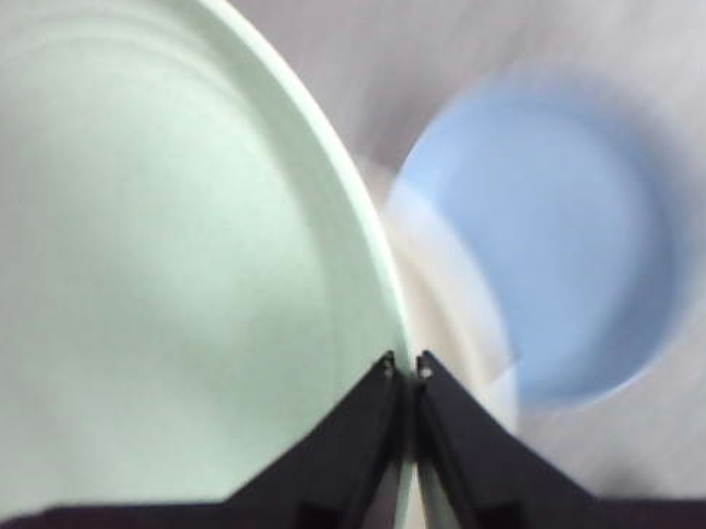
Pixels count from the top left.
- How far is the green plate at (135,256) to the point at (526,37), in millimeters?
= 533
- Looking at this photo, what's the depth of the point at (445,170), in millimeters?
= 420
